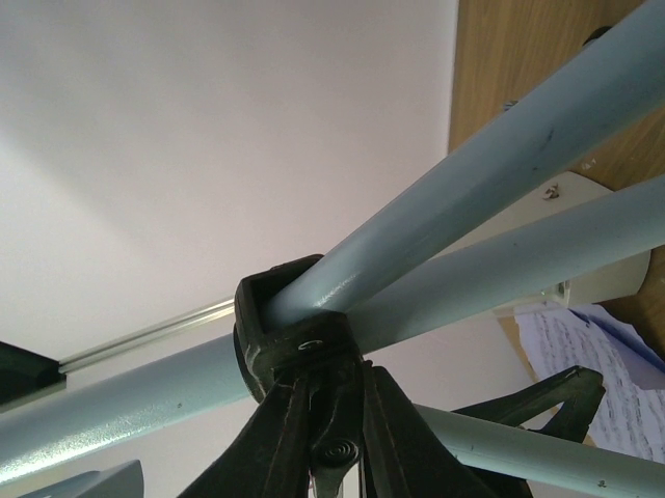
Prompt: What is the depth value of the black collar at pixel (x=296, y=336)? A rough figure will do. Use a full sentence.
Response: The black collar at pixel (x=296, y=336) lies at roughly 9 centimetres from the camera.

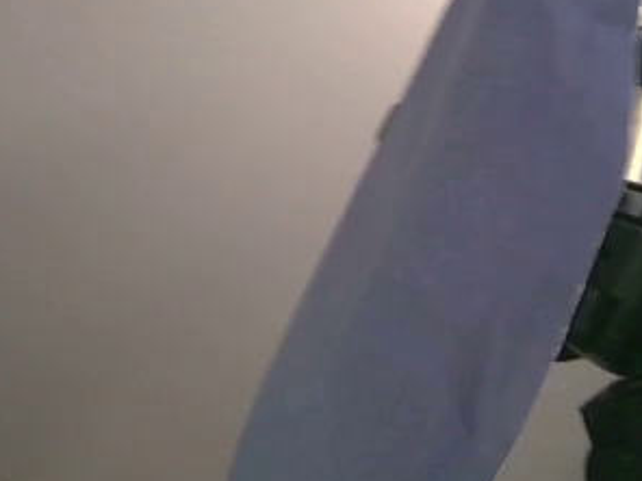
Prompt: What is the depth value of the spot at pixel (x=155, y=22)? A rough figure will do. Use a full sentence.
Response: The spot at pixel (x=155, y=22) lies at roughly 72 centimetres from the camera.

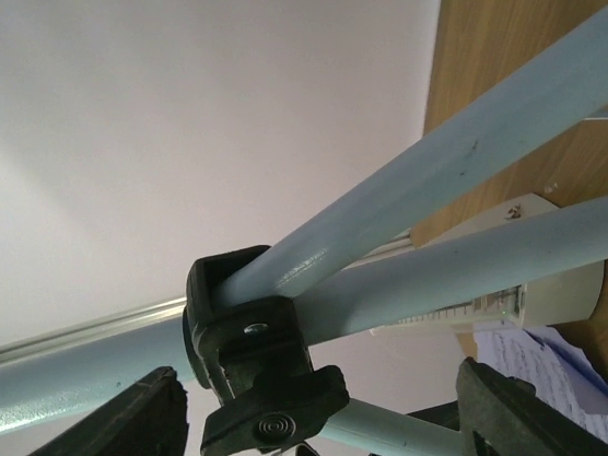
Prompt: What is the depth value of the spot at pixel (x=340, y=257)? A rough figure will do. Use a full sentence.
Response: The spot at pixel (x=340, y=257) lies at roughly 10 centimetres from the camera.

